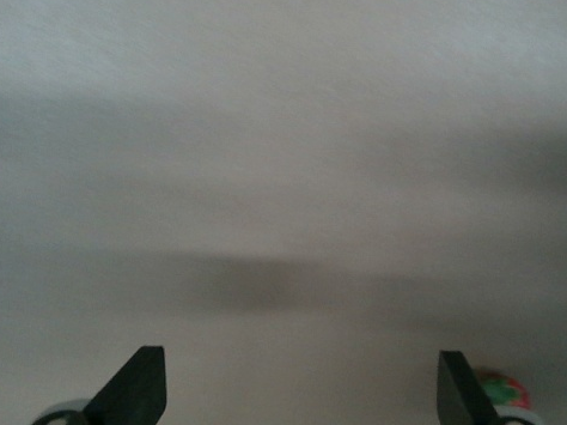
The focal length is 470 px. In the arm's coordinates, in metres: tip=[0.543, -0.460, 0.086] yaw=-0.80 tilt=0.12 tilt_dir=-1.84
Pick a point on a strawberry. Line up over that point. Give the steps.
Strawberry: at (501, 388)
Where the gripper would land: (302, 282)
Error right in the picture ≈ 0.107 m
Error up in the picture ≈ -0.059 m
Picture right, in the arm's axes = (cos(yaw), sin(yaw)) = (cos(-0.80), sin(-0.80)) = (0.697, -0.717)
Picture up, in the arm's axes = (-sin(yaw), cos(yaw)) = (0.717, 0.697)
Move = error right × picture right + error up × picture up = 0.107 × (0.697, -0.717) + (-0.059) × (0.717, 0.697) = (0.032, -0.118) m
Target = tip + move = (0.543, -0.460) + (0.032, -0.118) = (0.575, -0.578) m
Length of the move = √(0.032² + (-0.118)²) = 0.122 m
Lined up before the move (within 0.02 m)? 0.122 ≥ 0.02, so no
